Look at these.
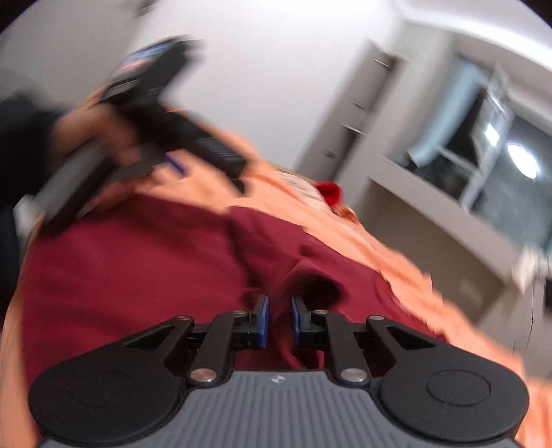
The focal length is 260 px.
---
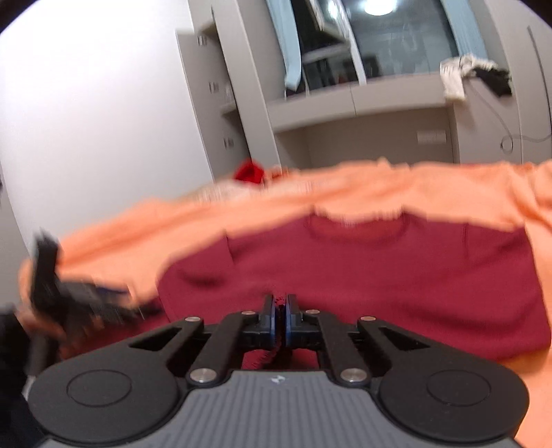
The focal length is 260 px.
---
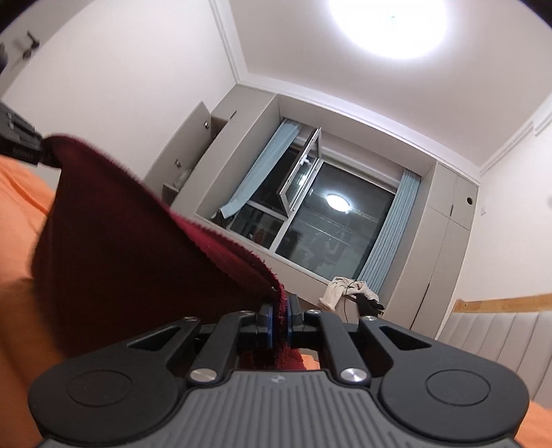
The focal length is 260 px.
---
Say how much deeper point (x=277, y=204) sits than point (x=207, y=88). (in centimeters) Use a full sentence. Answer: With point (x=207, y=88) set to zero depth, point (x=277, y=204) sits at 64.0 centimetres.
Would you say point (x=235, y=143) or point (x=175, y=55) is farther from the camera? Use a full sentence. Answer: Depth comparison of point (x=235, y=143) and point (x=175, y=55): the farther is point (x=235, y=143).
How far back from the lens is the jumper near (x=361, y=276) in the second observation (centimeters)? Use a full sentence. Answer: From the lens, the jumper near (x=361, y=276) in the second observation is about 27.4 centimetres away.
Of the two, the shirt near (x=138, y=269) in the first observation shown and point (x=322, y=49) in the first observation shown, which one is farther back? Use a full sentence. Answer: Of the shirt near (x=138, y=269) in the first observation shown and point (x=322, y=49) in the first observation shown, the one sitting further away is point (x=322, y=49) in the first observation shown.
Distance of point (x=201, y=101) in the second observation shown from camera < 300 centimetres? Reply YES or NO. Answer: YES
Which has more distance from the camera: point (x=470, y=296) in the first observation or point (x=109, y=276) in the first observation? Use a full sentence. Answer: In terms of distance to the camera, between point (x=109, y=276) in the first observation and point (x=470, y=296) in the first observation the larger belongs to point (x=470, y=296) in the first observation.
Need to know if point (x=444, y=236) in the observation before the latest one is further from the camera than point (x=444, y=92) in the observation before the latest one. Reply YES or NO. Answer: NO
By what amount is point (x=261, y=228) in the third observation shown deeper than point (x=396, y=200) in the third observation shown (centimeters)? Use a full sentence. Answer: Point (x=261, y=228) in the third observation shown is more remote from the camera than point (x=396, y=200) in the third observation shown by 42.0 centimetres.
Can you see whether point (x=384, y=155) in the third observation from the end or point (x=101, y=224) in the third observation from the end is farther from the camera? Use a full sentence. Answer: For point (x=384, y=155) in the third observation from the end versus point (x=101, y=224) in the third observation from the end, the deeper object is point (x=384, y=155) in the third observation from the end.
